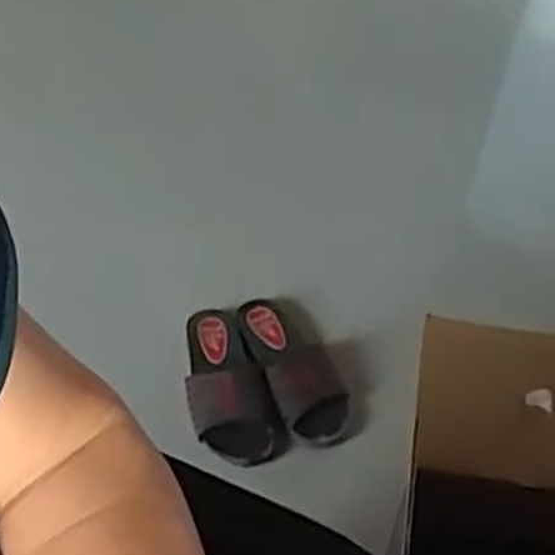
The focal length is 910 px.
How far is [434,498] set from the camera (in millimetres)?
789

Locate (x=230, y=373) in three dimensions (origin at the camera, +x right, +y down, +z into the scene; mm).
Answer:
(-55, 113, 1058)

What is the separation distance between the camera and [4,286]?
0.300 m

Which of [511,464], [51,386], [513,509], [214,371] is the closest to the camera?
[51,386]

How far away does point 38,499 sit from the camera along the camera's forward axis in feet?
1.070

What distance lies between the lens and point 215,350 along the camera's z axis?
3.681ft

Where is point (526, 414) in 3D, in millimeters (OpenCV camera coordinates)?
(246, 135, 883)

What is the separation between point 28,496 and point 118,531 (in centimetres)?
3.8

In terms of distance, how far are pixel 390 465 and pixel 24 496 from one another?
73.0 cm

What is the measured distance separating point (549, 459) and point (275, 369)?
33.5cm

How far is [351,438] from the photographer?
3.373 ft

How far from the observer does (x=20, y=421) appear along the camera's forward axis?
0.309m

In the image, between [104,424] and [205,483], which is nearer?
[104,424]

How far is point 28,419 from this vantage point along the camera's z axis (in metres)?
0.312

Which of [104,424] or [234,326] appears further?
[234,326]

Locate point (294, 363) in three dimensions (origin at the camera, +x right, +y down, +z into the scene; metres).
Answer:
(0.021, 0.107, 1.125)

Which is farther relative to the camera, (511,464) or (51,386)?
(511,464)

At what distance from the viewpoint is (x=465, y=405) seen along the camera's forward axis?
913 millimetres

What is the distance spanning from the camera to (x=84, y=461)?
1.071 feet

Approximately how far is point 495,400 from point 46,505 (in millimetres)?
651

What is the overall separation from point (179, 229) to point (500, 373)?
0.541 metres

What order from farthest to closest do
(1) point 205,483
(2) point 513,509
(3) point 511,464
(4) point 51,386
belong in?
(3) point 511,464 → (2) point 513,509 → (1) point 205,483 → (4) point 51,386
